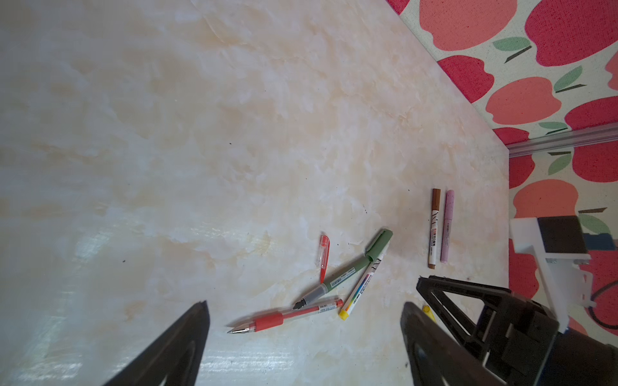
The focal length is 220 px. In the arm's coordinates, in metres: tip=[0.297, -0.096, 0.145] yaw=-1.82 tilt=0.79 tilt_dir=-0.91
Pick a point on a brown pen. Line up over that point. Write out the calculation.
Brown pen: at (434, 230)
Where the gripper would land: (227, 262)
Gap right in the picture ≈ 0.367 m
Gap up in the picture ≈ 0.019 m
Picture right, in the arm's axes = (cos(yaw), sin(yaw)) = (cos(-1.82), sin(-1.82)) = (-0.247, -0.969)
Picture up, in the arm's axes = (-sin(yaw), cos(yaw)) = (0.969, -0.247)
Move = gap right × picture right + gap up × picture up = 0.367 × (-0.247, -0.969) + 0.019 × (0.969, -0.247) = (-0.072, -0.360) m
Target = tip + move = (0.297, -0.096) + (-0.072, -0.360) = (0.225, -0.456) m
Length of the move = √((-0.072)² + (-0.360)²) = 0.367 m
Lined up to begin with (within 0.02 m)? 0.367 ≥ 0.02, so no
